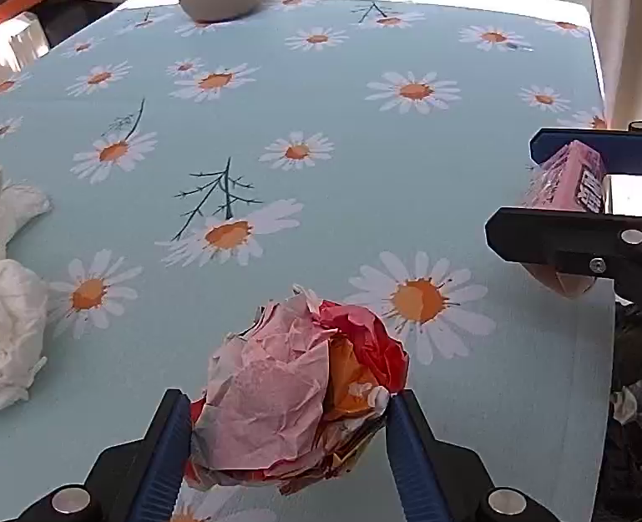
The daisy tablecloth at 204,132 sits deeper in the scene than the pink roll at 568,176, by 0.162 meters.
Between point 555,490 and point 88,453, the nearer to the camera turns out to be point 555,490.
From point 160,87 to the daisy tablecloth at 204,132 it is 0.100 meters.
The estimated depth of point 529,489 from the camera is 0.150 meters.
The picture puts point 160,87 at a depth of 0.389 meters.
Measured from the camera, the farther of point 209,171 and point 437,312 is point 209,171.
